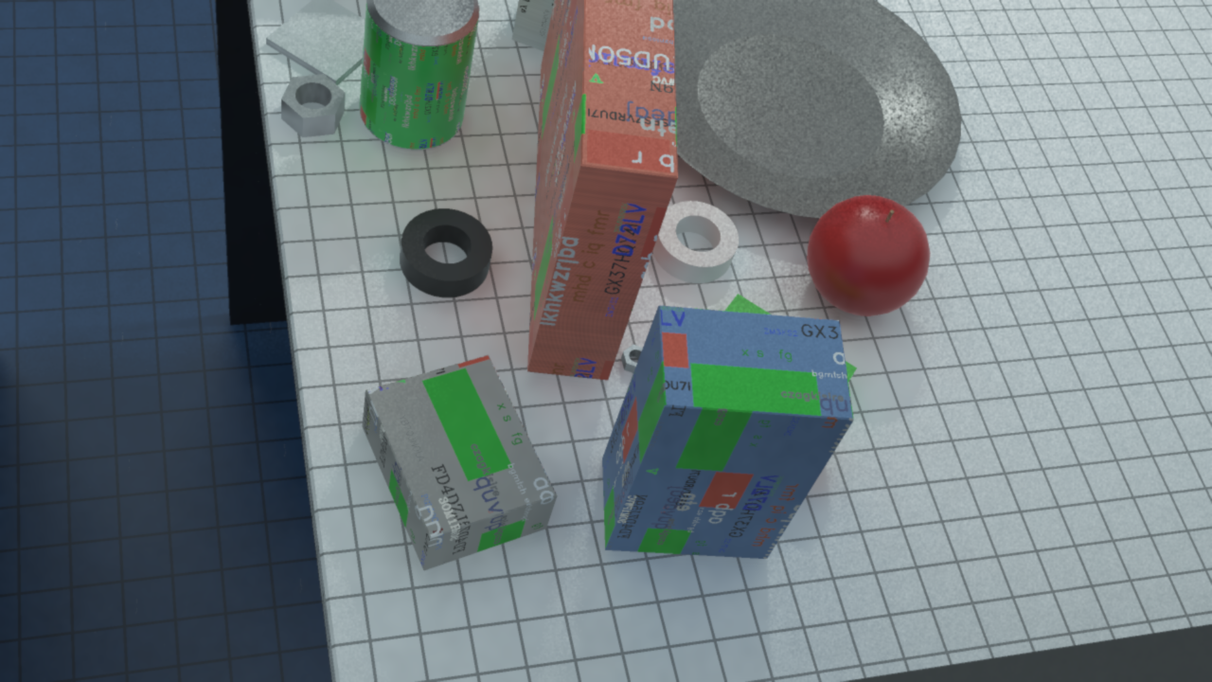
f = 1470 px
Along the camera's viewing axis, the box at (x=457, y=461) is 85.2 cm out.
The Euclidean distance from the tile at (x=322, y=39) to the can at (x=417, y=69) measures 13.9 cm.
The camera is separated from the can at (x=417, y=69) by 96.4 cm.
